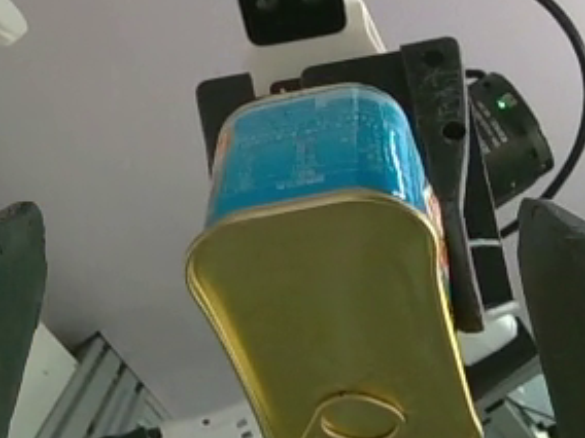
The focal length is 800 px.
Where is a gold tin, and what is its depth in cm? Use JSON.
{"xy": [318, 288], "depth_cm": 17.3}
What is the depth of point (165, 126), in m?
0.858
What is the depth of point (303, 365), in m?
0.187
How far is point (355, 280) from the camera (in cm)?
17.3
